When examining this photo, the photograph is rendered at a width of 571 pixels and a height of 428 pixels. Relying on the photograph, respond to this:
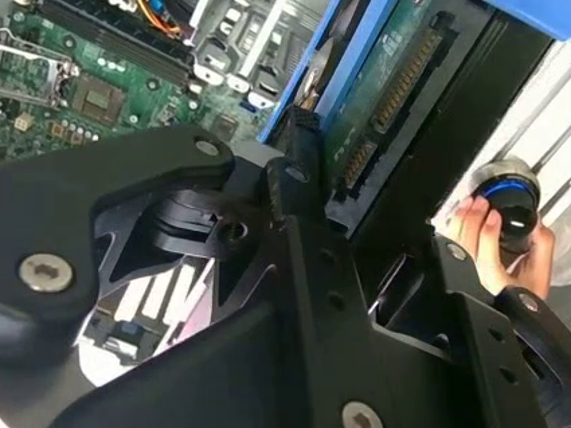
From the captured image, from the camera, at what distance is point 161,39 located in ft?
1.407

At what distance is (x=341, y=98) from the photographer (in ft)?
0.489

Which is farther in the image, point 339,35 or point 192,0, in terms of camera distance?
point 192,0

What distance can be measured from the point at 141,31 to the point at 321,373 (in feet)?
1.348

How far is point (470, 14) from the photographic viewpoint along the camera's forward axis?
101 millimetres

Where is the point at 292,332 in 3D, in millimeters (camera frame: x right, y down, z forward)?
(1, 16, 76)

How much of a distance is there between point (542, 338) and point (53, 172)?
0.099m

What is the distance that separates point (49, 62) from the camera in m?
0.453

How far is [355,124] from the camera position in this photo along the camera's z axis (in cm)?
12.9

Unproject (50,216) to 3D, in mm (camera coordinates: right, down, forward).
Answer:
(-33, 0, 76)

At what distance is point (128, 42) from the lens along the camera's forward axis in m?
0.430

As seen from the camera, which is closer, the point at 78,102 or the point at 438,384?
the point at 438,384

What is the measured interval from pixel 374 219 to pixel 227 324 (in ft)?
0.181

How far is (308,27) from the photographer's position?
1.440ft

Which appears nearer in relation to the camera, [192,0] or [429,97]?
[429,97]

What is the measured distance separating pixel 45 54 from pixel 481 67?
1.437ft

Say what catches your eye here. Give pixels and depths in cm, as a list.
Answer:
- disk (401, 73): 11.3 cm

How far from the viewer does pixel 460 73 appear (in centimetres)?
10.4
